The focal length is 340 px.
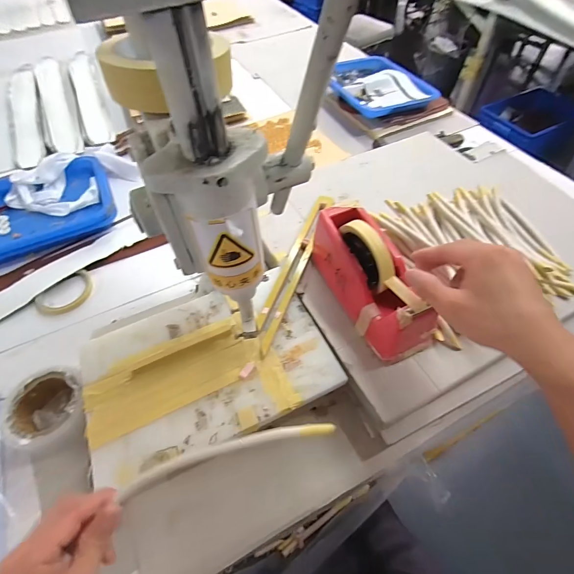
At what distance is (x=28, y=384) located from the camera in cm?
42.8

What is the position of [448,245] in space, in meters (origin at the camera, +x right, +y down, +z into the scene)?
(0.149, -0.038, 0.310)

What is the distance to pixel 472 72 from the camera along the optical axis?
1.69 m

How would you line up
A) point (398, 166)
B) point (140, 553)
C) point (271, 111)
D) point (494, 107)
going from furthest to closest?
point (494, 107) → point (271, 111) → point (398, 166) → point (140, 553)

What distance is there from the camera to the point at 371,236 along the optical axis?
0.39 m

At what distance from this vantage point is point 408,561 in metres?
0.51

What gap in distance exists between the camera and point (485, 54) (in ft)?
5.21

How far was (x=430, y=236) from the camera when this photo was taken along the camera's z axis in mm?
469

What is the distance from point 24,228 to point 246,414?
0.56 metres

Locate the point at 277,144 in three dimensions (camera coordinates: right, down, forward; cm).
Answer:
(-2.2, -33.6, 79.1)

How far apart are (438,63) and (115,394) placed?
7.760 feet

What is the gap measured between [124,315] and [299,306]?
0.965 ft

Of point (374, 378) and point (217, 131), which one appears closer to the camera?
point (217, 131)

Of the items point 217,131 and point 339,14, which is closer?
point 339,14

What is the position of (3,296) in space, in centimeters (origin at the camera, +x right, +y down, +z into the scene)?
(-46.6, 1.5, 55.2)

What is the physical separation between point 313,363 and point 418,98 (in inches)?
28.27

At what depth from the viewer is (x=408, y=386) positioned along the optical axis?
0.40 meters

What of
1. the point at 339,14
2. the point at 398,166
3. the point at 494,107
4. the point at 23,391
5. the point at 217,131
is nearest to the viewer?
the point at 339,14

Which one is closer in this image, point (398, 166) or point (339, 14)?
point (339, 14)

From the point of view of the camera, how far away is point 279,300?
0.47 metres

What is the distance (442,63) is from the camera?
75.89 inches

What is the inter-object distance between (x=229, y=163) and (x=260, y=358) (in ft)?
0.88

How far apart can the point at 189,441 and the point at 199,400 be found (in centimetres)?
4.5
